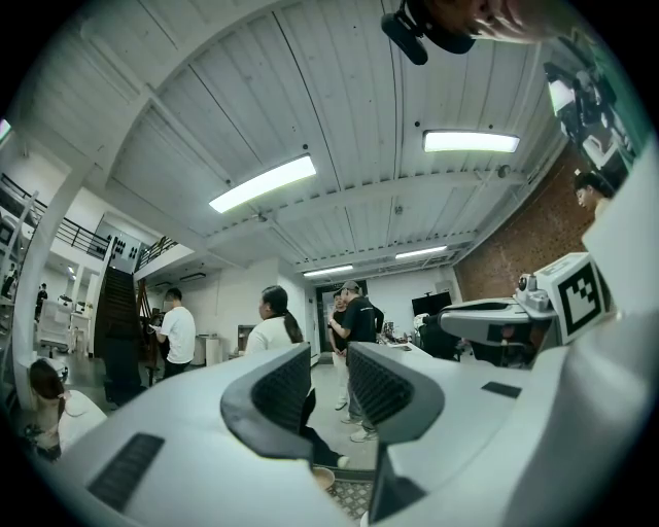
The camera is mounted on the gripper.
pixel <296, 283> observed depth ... 4.16 metres
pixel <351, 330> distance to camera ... 1.38 metres
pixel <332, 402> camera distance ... 1.93 metres
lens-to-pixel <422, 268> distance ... 4.51 metres
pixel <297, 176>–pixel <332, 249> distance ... 2.40 metres
